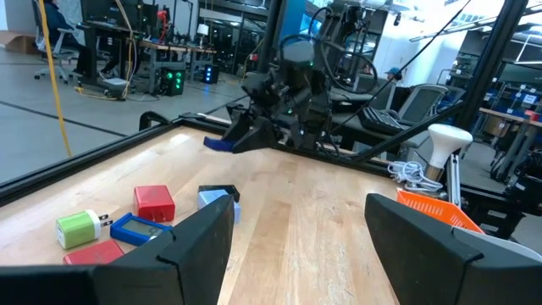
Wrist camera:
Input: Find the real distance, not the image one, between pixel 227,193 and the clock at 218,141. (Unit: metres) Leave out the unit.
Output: 0.09
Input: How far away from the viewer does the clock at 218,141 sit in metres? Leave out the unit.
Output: 0.45
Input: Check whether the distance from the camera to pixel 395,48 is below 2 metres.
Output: No
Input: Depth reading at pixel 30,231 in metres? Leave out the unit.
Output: 0.31
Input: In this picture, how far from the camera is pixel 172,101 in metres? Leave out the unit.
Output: 4.12
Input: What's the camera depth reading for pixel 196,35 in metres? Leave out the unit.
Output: 4.66
